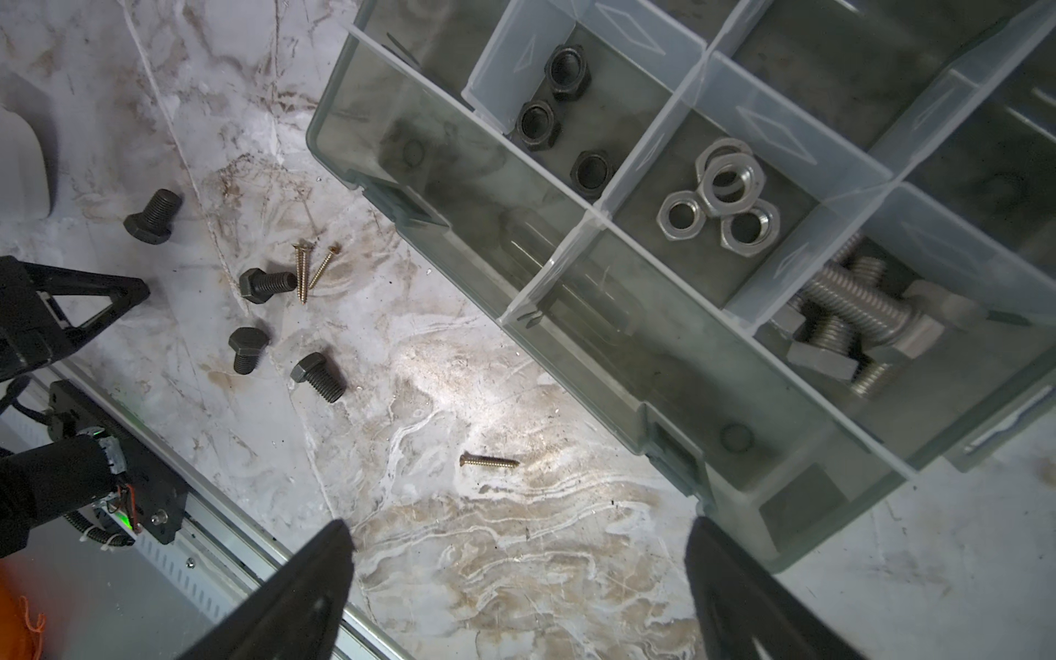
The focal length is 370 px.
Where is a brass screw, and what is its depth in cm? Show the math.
Position in the image: (335, 248)
Opposite edges: (308, 286), (337, 244)
Size in the image = √((337 - 308)² + (286 - 244)²) = 51 px
Physical size ≈ 3.8 cm
Distance = focal length × physical size / size in the image = 370 × 3.8 / 51 = 27.6 cm
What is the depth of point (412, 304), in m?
0.247
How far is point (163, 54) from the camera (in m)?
0.287
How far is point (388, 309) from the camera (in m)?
0.254
